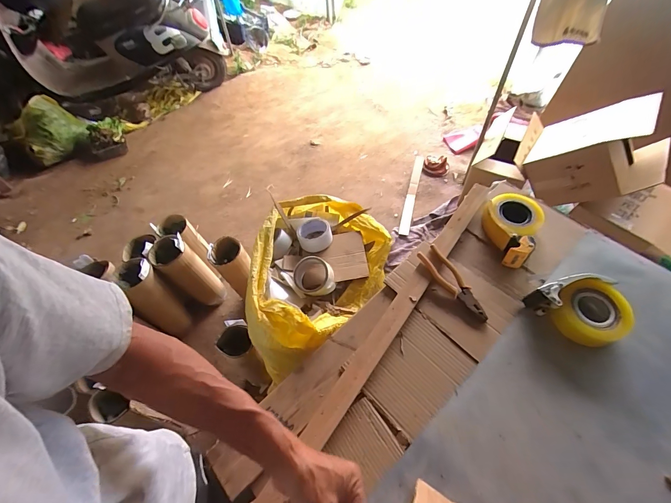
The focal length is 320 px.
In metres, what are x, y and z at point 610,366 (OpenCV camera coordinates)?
(0.508, 0.212, 0.590)

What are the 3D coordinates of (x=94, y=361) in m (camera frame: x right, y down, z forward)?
(-0.233, 0.106, 0.309)

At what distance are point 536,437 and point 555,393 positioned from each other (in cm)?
9.0

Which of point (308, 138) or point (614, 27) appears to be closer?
point (614, 27)

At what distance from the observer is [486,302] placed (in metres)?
0.67

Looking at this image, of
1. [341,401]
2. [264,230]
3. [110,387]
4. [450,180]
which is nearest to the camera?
[110,387]

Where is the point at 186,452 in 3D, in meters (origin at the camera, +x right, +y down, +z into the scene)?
(-0.235, 0.318, 0.505)

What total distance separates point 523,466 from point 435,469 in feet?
0.46

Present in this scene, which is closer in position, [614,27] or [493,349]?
[493,349]

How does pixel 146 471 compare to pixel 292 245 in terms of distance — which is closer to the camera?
pixel 146 471

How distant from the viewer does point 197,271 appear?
1.32m

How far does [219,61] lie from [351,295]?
2462 mm

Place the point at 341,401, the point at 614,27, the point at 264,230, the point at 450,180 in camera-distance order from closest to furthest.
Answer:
1. the point at 341,401
2. the point at 264,230
3. the point at 614,27
4. the point at 450,180

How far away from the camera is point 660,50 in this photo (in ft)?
3.62

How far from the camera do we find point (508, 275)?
0.71 meters

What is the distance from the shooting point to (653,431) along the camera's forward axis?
53.6 cm

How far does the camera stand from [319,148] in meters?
2.05

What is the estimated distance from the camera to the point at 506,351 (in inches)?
24.16

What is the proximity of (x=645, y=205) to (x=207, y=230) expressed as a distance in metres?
2.15

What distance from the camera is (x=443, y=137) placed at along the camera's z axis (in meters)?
1.95

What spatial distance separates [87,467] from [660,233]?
1786 mm

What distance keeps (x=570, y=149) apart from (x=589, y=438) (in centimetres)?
109.7

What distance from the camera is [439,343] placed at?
25.08 inches
